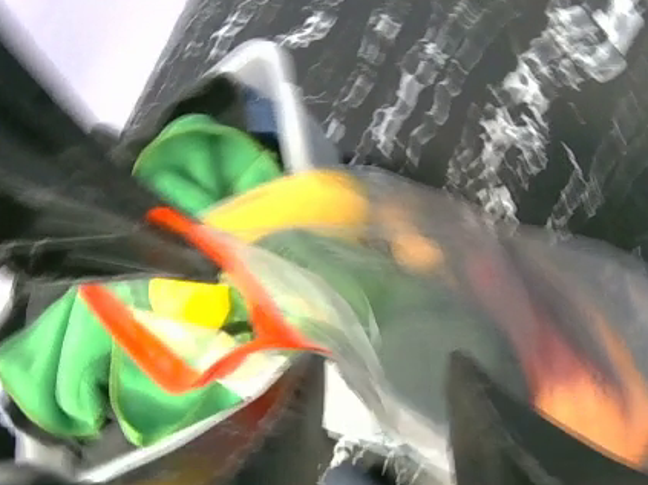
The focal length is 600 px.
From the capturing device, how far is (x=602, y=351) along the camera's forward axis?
0.947 feet

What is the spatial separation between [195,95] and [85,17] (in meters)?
0.440

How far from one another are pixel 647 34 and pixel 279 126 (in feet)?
0.763

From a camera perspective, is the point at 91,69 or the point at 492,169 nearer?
the point at 492,169

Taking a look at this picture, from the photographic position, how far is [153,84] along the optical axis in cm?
76.4

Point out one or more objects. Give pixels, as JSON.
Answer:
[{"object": "bag", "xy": [504, 297]}]

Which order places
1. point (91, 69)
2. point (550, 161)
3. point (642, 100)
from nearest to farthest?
point (642, 100), point (550, 161), point (91, 69)

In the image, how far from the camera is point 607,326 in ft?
0.992

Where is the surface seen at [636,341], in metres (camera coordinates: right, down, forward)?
(0.163, 0.052, 0.294)

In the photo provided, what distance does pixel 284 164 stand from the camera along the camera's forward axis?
37.9 cm

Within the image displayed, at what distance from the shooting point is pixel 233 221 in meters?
0.299

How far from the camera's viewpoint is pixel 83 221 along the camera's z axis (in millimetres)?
218

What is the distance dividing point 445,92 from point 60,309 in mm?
317

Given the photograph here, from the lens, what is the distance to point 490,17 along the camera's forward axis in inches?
17.13

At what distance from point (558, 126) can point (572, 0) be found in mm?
89

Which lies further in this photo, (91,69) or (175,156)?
(91,69)

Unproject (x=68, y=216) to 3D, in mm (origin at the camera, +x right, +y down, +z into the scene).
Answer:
(-88, -9, 219)

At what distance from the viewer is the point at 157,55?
0.777m
